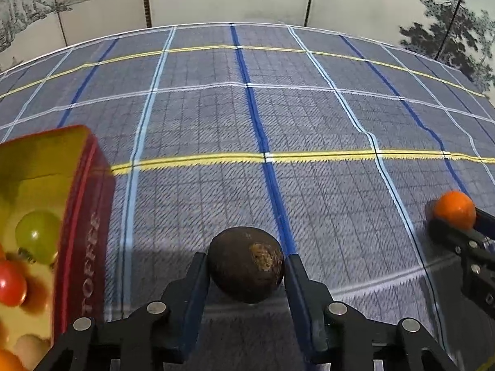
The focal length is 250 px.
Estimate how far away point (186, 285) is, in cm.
8.8
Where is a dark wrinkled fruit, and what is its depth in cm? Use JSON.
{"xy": [245, 258], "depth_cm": 10.6}
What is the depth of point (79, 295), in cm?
9.8
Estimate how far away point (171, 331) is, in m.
0.067
